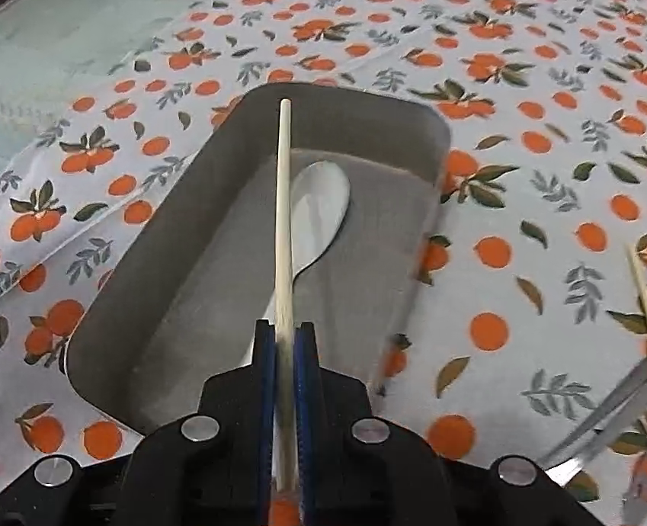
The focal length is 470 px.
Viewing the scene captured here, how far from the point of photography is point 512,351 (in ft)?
0.72

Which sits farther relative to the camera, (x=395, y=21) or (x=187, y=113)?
(x=395, y=21)

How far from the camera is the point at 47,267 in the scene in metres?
0.27

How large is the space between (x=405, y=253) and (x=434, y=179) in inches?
1.92

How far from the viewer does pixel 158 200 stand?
293 millimetres

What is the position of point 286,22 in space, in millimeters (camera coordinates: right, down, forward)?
(-33, -236, 418)

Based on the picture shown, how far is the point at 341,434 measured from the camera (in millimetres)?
84

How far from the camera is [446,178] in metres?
0.29

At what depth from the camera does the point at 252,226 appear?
27.3cm

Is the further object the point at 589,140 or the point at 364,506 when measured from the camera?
the point at 589,140

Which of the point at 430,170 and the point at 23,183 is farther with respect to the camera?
the point at 23,183

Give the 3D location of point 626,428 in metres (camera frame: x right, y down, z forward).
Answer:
(0.151, 0.084, 0.187)

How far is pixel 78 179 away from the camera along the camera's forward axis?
1.029 ft

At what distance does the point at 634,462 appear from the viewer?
177mm

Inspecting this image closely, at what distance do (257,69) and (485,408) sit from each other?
0.31 metres

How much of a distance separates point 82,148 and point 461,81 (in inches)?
12.24

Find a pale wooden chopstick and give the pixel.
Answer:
(284, 227)

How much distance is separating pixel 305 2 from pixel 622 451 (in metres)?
0.48
